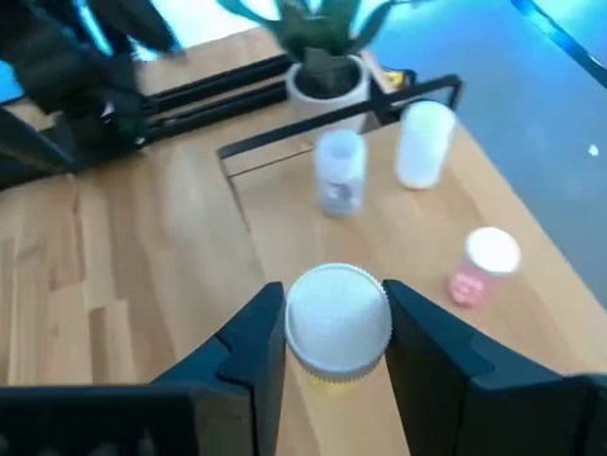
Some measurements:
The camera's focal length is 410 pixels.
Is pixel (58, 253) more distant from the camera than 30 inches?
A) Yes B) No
B
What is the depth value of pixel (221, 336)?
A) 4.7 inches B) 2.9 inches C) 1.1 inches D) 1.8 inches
B
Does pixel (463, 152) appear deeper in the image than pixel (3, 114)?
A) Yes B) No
A
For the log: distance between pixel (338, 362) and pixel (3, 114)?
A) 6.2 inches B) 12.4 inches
A
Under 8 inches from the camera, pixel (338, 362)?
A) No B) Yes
B
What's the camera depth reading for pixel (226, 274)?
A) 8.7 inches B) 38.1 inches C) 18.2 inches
C
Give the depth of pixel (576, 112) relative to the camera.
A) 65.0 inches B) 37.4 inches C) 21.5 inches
A
